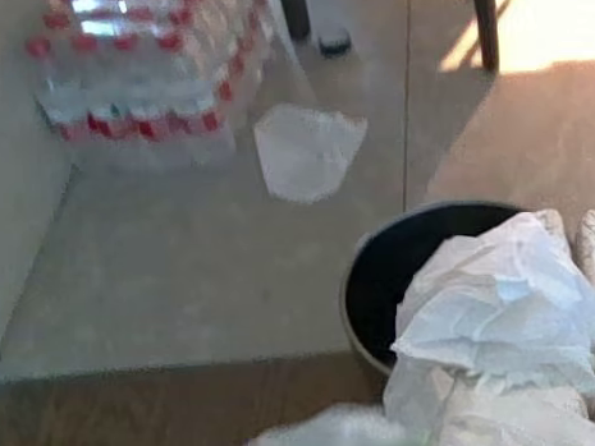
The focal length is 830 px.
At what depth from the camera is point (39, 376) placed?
1092 millimetres

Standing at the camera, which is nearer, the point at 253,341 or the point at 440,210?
the point at 440,210

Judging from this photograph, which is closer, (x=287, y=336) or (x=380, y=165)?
(x=287, y=336)

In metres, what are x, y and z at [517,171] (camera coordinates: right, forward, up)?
(0.308, 1.147, 0.074)

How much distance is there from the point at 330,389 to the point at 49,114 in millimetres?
602

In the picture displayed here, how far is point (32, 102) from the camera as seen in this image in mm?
1282

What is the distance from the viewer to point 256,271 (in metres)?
1.129

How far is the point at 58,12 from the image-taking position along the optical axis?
4.263 feet

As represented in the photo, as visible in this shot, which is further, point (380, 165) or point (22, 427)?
point (380, 165)

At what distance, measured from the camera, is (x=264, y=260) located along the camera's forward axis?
114.1 cm

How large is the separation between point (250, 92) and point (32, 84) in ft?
0.989

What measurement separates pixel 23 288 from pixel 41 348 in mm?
116

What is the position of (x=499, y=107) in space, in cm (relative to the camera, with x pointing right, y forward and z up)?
(30.9, 125.9, 17.8)

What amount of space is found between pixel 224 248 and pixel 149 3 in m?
0.371

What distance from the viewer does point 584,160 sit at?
113.3 centimetres

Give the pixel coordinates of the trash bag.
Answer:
[495, 437]

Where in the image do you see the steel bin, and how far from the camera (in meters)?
[375, 272], 0.710 meters

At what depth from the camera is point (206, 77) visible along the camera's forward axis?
1228mm

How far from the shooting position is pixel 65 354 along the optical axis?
43.53 inches
